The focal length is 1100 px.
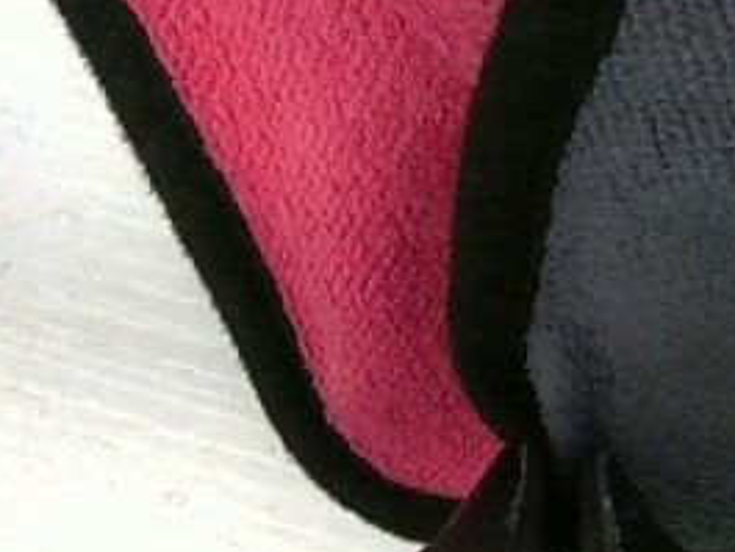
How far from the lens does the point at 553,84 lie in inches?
4.45

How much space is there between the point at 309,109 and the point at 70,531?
8.8 cm

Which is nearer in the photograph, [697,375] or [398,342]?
[697,375]

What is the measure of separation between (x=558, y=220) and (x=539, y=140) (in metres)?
0.011

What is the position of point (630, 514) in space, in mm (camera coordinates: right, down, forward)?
(27, 25, 110)

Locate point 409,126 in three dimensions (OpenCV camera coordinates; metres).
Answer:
(0.005, -0.017, 0.131)

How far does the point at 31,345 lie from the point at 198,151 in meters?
0.045

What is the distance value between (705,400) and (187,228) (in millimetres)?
69

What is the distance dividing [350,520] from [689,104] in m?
0.087

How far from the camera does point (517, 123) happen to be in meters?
0.116

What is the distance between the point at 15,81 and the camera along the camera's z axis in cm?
15.0

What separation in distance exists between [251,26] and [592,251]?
4.8 cm

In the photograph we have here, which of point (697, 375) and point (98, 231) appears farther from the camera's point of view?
point (98, 231)

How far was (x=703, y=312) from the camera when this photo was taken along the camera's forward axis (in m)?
0.119

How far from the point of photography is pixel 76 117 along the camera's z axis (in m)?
0.149

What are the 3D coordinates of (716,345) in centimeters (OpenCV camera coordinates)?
(4.0, 0.8, 12.0)

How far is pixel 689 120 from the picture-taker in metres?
0.109

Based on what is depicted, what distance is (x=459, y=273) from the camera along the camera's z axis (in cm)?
13.1

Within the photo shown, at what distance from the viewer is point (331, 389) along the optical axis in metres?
0.151

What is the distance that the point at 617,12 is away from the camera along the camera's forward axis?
0.108m
